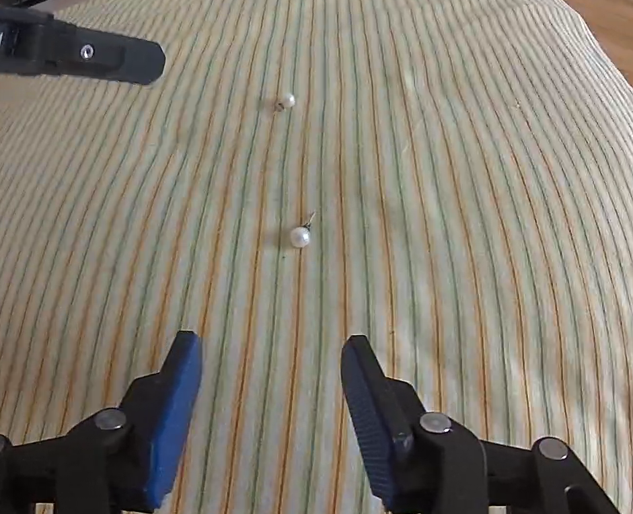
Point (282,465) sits 13.5cm from the camera.
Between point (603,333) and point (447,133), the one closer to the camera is point (603,333).
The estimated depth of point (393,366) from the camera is 15.2cm.
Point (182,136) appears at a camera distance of 21.7cm.
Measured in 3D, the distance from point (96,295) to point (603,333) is 22.9cm.
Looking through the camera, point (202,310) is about 16.5cm away.
